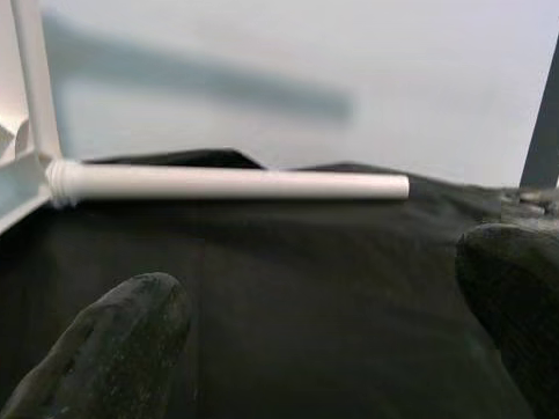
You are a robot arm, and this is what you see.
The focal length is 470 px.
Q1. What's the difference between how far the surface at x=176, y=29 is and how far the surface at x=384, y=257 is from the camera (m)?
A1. around 0.201 m

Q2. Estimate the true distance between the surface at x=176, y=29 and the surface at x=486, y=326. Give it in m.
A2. around 0.625 m

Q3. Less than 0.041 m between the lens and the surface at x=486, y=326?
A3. no

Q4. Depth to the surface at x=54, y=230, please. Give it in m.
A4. around 0.438 m

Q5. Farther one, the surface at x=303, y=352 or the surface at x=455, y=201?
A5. the surface at x=455, y=201

